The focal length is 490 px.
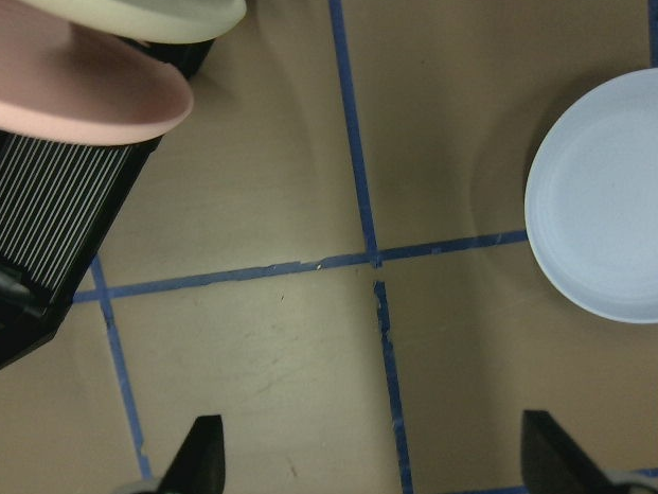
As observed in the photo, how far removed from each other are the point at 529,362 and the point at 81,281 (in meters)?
0.399

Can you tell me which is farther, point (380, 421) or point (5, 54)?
point (380, 421)

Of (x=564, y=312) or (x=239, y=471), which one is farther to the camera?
(x=239, y=471)

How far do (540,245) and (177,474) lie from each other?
0.354 m

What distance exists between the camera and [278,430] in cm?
44.8

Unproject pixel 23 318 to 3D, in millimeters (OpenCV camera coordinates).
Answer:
(-252, 59, 405)

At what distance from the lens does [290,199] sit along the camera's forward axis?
41.2 centimetres

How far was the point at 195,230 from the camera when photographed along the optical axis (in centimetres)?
41.9

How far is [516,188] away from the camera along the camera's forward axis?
1.333ft

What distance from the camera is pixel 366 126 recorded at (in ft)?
1.315

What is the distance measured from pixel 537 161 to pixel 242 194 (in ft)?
0.782

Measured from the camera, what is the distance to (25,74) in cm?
25.4

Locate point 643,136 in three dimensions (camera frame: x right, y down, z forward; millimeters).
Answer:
(252, -89, 392)

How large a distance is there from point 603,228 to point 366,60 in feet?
0.782

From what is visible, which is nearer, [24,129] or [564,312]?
[24,129]

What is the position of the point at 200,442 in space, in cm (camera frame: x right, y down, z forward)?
(-3.4, 5.1, 12.9)

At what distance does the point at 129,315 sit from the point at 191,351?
62 mm

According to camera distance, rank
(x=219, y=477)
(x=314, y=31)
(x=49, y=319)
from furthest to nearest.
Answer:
(x=49, y=319) > (x=314, y=31) > (x=219, y=477)

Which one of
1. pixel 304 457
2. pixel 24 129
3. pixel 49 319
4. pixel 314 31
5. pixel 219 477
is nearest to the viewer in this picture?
pixel 219 477

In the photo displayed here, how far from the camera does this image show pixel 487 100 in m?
0.395

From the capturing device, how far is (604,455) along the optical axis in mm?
444

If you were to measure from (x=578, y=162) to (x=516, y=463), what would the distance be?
0.273 m

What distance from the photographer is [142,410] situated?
44.8cm
